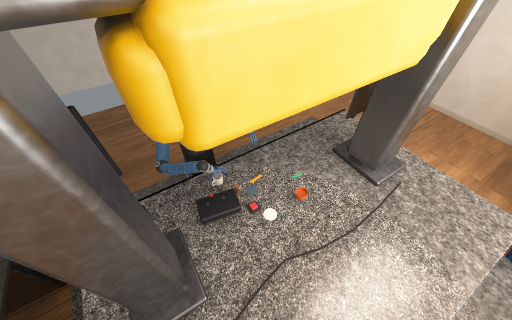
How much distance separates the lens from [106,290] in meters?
0.843

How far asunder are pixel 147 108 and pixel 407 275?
1.754 metres

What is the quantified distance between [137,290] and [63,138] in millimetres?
782

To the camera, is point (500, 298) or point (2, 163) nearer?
point (2, 163)

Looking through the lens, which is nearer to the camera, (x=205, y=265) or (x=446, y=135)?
(x=205, y=265)

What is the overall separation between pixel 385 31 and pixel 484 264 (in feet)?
5.639

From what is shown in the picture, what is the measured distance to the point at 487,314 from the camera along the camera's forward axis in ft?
6.340

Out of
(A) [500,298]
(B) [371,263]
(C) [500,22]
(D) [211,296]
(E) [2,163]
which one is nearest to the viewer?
(E) [2,163]

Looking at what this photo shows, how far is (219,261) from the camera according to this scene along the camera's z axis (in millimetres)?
1468

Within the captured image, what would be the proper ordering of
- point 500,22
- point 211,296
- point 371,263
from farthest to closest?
point 500,22
point 371,263
point 211,296

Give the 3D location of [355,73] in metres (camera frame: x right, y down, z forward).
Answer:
(0.365, -0.317, 0.791)

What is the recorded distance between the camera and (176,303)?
126.4cm

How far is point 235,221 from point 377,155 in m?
1.299

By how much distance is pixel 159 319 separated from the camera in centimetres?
121.3

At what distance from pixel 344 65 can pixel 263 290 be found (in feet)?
4.321

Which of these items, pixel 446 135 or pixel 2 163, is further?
pixel 446 135

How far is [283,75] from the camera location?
0.612 meters

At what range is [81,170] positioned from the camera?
0.546m

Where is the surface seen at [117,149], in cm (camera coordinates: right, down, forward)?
(-221.1, -16.8, 344.5)

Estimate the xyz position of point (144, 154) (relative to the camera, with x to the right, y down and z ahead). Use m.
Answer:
(-1.738, -0.086, 3.362)

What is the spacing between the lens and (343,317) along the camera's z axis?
1251mm

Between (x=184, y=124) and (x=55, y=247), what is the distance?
489 mm

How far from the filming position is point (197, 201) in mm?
1698
